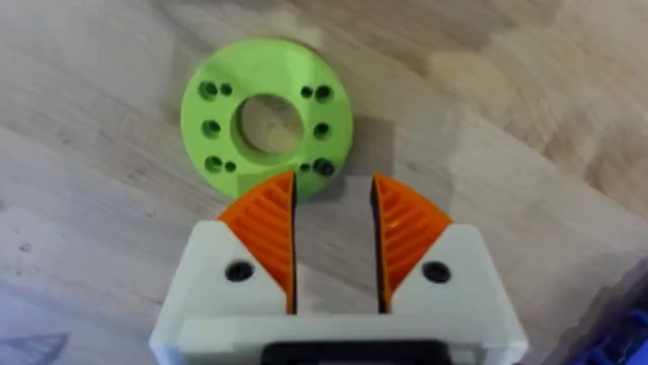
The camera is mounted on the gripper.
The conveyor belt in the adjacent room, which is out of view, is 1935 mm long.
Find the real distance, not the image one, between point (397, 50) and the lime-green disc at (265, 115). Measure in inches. About 3.1 inches.
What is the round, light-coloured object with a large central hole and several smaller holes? It is a green ring-shaped disc with small holes in it.
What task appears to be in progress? Possibly picking up a ring-shaped part
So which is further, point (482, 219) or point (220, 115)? Point (482, 219).
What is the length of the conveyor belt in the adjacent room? 1935 mm
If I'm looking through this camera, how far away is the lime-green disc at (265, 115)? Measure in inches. About 8.0 inches.
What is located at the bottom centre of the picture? A two-fingered gripper
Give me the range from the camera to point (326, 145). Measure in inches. About 7.5 inches.
